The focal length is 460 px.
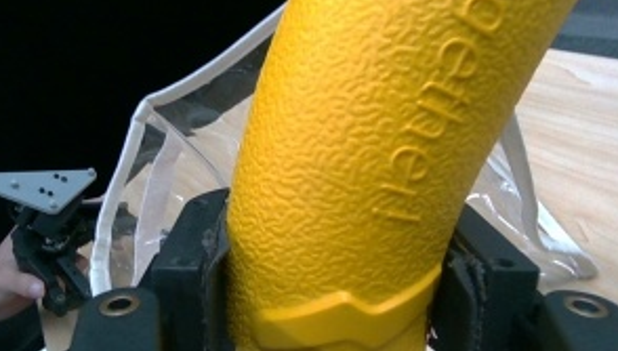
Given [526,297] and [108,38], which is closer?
[526,297]

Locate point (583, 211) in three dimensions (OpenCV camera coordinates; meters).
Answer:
(0.203, 0.027, 0.348)

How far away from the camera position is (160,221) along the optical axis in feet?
1.03

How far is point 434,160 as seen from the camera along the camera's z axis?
6.7 cm

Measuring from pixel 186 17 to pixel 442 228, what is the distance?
129.3cm

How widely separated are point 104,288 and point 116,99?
107.4 centimetres

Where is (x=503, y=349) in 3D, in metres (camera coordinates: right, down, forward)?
(0.031, 0.028, 0.073)

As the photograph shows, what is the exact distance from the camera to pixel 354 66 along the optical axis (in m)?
0.06

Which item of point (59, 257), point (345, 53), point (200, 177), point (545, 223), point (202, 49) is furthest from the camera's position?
point (202, 49)

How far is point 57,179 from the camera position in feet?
1.23

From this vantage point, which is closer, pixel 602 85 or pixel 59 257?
pixel 59 257

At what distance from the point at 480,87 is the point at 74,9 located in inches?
48.11

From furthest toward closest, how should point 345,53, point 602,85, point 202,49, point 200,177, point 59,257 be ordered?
point 202,49, point 200,177, point 602,85, point 59,257, point 345,53

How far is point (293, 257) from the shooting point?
0.236 ft

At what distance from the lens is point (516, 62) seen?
0.07 metres

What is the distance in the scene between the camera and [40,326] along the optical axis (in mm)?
464

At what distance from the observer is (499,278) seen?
0.232 feet

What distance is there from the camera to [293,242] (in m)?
0.07

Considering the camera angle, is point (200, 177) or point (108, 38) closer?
point (200, 177)

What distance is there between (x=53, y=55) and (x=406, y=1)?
122.9 cm

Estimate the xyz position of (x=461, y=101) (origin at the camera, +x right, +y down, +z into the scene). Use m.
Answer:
(0.021, -0.010, 0.065)

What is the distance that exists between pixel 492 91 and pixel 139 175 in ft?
0.91

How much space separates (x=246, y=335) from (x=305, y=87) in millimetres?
44
